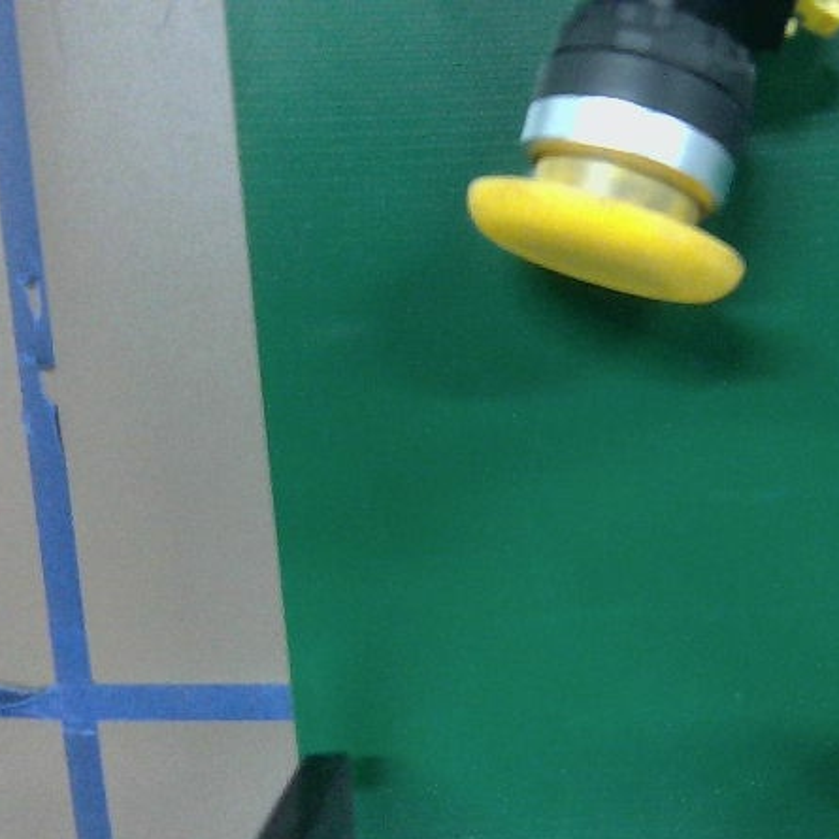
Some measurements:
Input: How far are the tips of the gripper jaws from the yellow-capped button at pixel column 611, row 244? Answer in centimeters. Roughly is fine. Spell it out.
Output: Ten centimetres
